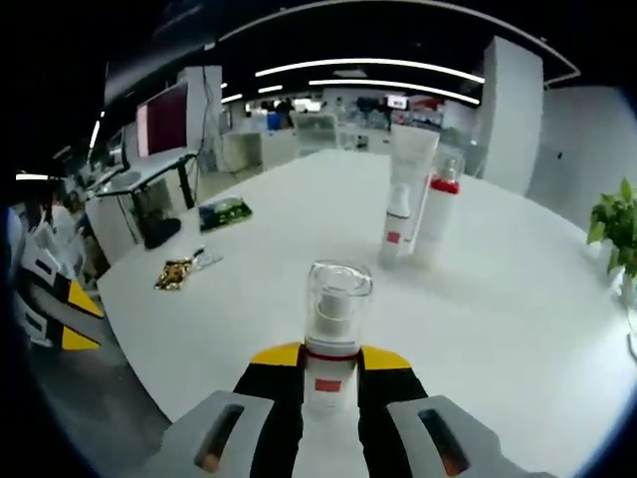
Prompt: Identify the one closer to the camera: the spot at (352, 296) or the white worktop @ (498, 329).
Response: The spot at (352, 296)

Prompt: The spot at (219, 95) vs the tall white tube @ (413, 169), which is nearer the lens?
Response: The tall white tube @ (413, 169)

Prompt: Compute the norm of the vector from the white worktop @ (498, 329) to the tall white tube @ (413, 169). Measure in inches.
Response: 9.2in

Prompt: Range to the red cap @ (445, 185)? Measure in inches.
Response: 8.7in

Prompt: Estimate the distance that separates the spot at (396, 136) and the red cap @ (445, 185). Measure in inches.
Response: 3.3in

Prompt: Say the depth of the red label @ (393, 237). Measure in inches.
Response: 10.2in

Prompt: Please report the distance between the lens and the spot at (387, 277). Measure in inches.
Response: 11.0in

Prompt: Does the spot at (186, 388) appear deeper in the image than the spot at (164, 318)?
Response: No

